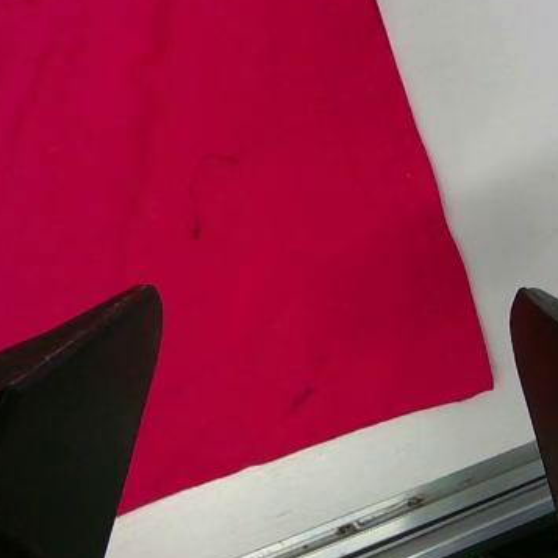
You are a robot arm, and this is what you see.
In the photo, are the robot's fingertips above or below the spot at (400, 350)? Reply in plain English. The robot's fingertips appear above the spot at (400, 350) in the photo.
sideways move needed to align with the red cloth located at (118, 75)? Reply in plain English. It comes to 122 mm to the left.
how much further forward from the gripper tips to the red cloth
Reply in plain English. Roughly 206 mm.
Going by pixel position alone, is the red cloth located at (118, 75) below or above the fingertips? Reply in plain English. The red cloth located at (118, 75) appears above the fingertips in the camera image.
